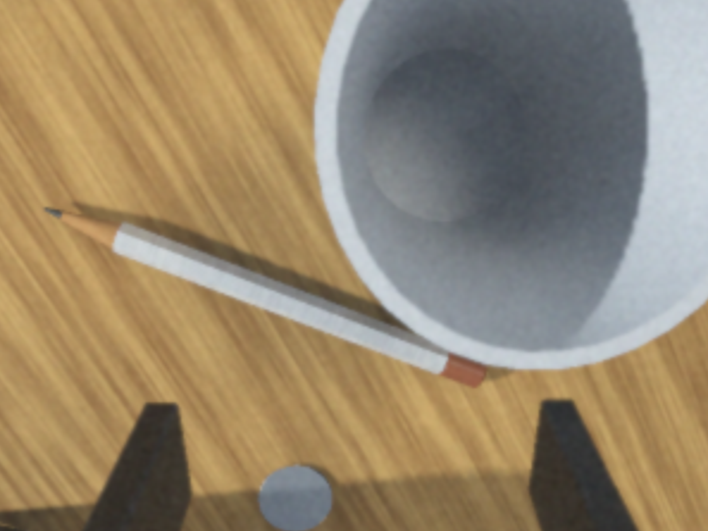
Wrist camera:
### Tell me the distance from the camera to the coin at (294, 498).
It's about 22 cm away.

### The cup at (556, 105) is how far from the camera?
About 18 cm from the camera.

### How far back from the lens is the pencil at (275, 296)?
20 cm.

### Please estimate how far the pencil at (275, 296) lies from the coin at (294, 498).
Approximately 7 cm.

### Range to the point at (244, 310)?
Approximately 21 cm.

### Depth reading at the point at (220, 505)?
The depth is 22 cm.

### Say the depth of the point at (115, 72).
20 cm, roughly.

